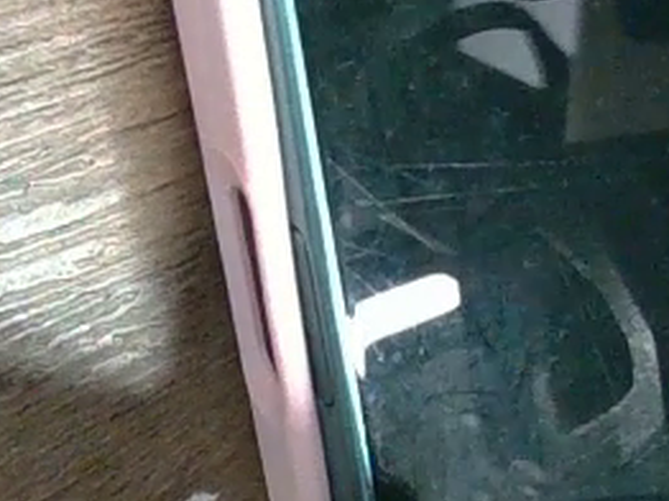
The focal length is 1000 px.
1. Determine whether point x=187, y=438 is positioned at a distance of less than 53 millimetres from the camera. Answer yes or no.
No.
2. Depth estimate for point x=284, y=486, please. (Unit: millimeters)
92 millimetres.
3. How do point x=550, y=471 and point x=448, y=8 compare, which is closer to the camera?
Point x=448, y=8.
